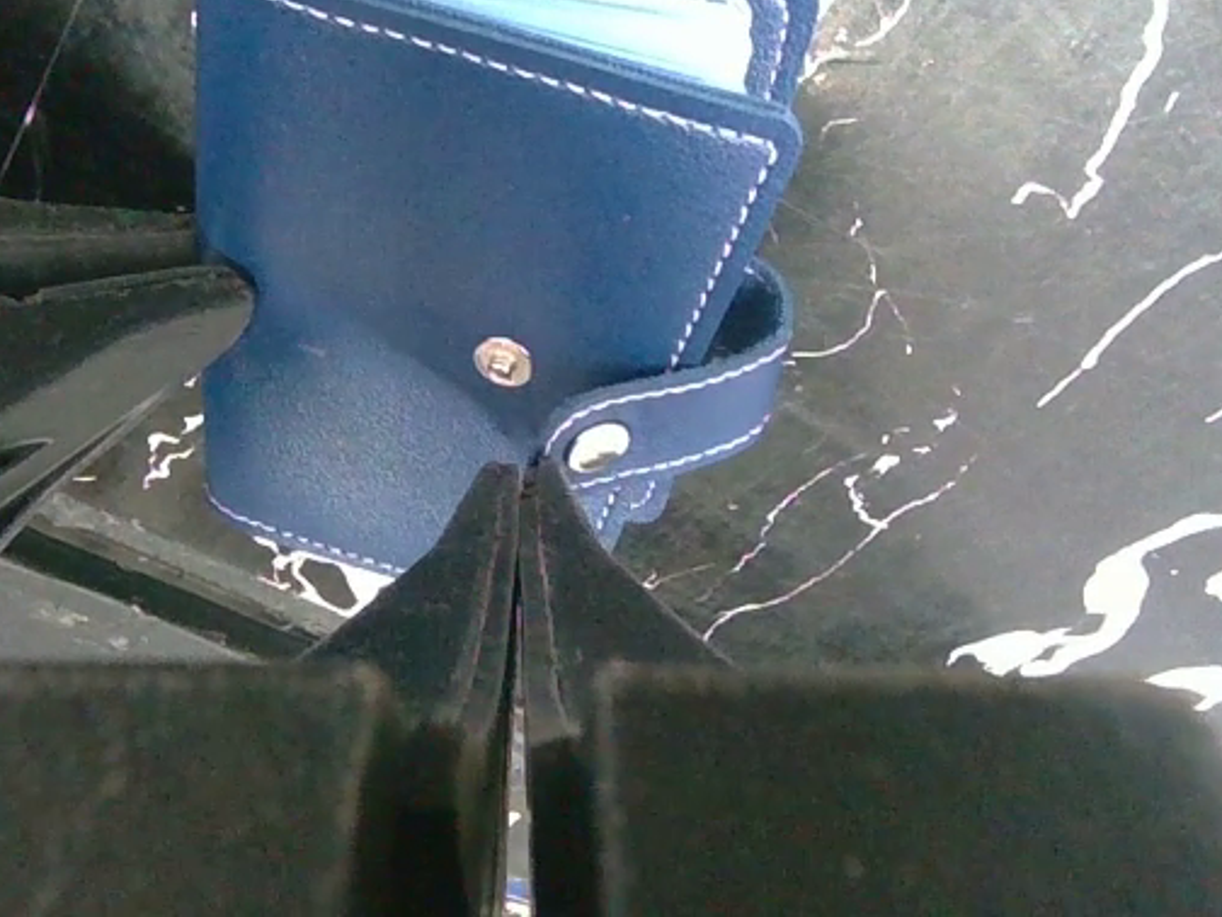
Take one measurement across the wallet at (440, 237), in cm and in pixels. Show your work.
Real size ≈ 7.7 cm
Edges: (200, 219), (761, 263)
Apparent size = sqrt((761 - 200)^2 + (263 - 219)^2) = 563 px
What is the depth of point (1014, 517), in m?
0.20
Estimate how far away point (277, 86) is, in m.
0.13
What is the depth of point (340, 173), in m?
0.14
